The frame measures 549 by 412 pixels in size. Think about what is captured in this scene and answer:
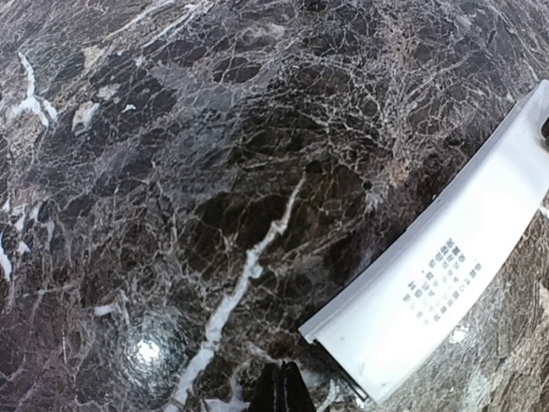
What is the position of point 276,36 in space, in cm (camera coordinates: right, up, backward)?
(0.1, 7.6, -13.1)

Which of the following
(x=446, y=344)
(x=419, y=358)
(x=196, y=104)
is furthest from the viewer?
(x=196, y=104)

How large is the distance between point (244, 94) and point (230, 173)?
3.4cm

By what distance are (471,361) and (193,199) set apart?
0.124 meters

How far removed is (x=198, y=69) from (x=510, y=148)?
127 millimetres

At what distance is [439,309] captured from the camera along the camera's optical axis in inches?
3.12

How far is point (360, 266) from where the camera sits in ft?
0.354

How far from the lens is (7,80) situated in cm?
12.7

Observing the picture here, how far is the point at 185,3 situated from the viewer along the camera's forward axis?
136 millimetres

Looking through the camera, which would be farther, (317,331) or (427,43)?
(427,43)

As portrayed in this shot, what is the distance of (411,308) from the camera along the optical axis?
0.260 ft

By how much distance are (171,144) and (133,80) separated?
0.129 ft

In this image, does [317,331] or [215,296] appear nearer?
[317,331]

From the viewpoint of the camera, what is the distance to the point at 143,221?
111 millimetres

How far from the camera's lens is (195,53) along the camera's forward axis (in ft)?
0.420

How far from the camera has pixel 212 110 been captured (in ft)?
0.397

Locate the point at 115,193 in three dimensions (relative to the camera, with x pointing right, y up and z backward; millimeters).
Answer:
(-61, 5, -113)
